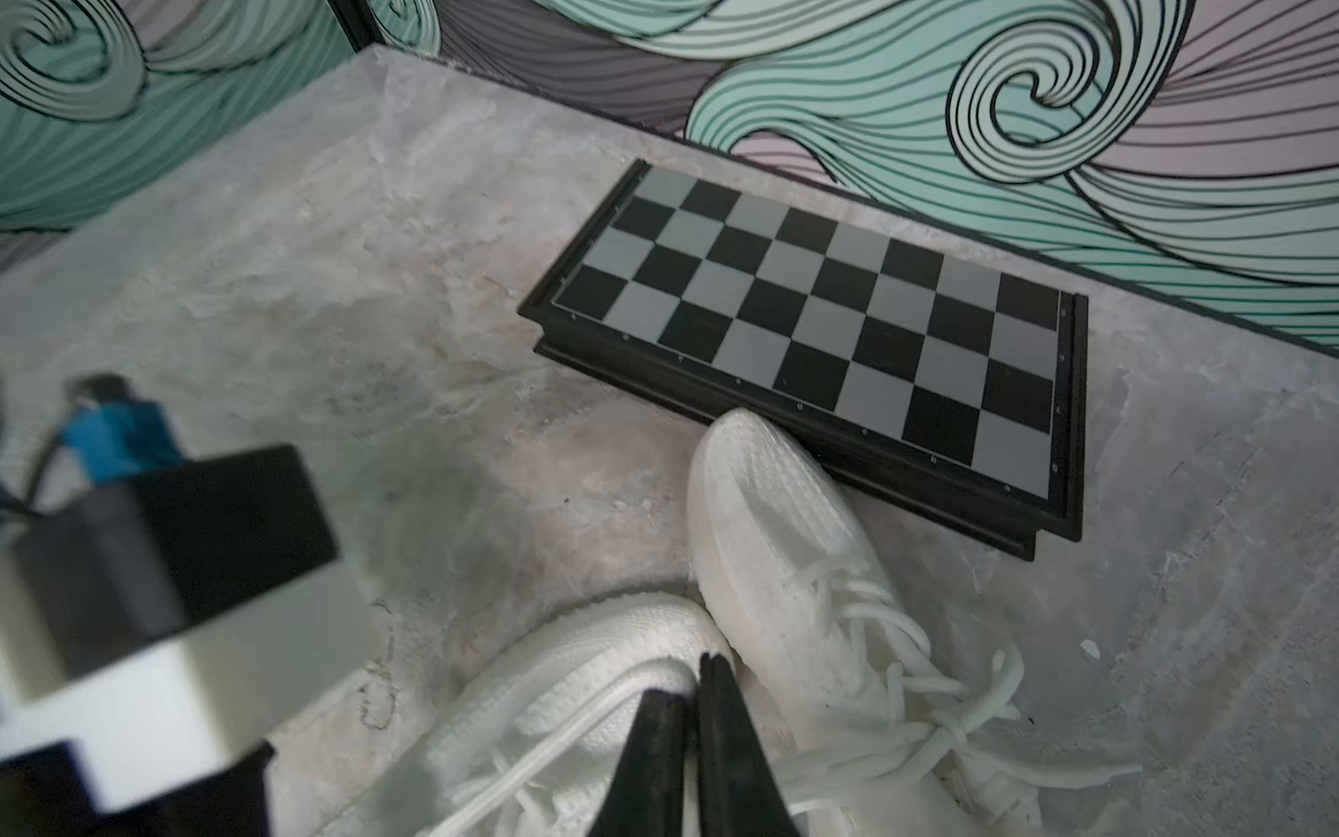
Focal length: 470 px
Q1. Roughly how long would you say the black-and-grey folding chessboard at (713,298) is (mm)?
A1. approximately 317 millimeters

Q2. At what distance from the camera does the black-and-grey folding chessboard at (713,298) appear (mm)?
A2. approximately 294 millimeters

